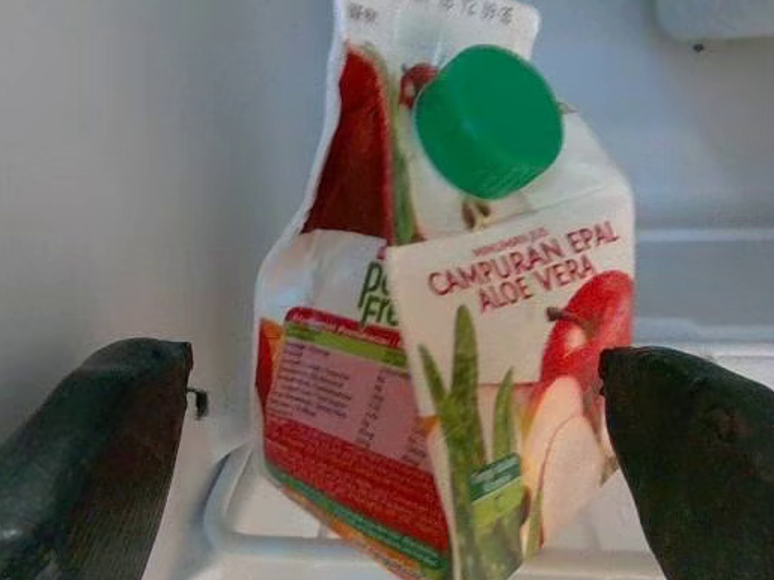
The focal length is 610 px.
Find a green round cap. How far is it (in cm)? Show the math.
Position in the image: (487, 115)
Opposite edges: (440, 73), (540, 173)
Size in pixels = sqrt((540 - 440)**2 + (173 - 73)**2) = 141 px
Physical size ~ 2.4 cm
Distance = focal length * physical size / size in pixels = 610 * 2.4 / 141 = 10.4 cm
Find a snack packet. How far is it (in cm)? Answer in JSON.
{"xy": [446, 280], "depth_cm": 10.1}
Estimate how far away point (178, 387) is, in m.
0.091
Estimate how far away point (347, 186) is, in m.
0.106
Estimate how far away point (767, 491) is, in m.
0.063
